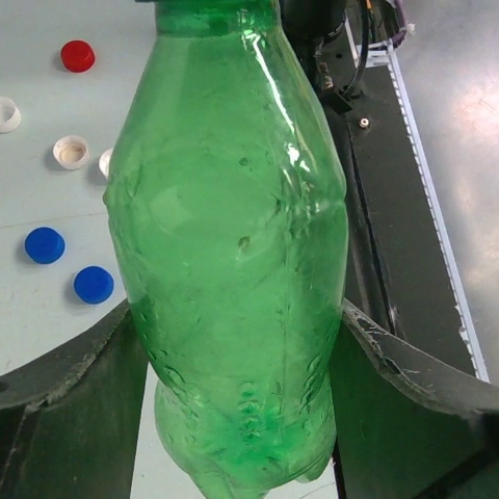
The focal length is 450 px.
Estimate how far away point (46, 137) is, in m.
0.421
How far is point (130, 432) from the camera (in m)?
0.113
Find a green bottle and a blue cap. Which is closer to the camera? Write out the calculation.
Green bottle: at (225, 194), depth ≈ 8.7 cm
Blue cap: at (45, 243), depth ≈ 37.5 cm
Depths: 8.7 < 37.5
Closer to the camera: green bottle
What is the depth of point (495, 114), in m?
0.447
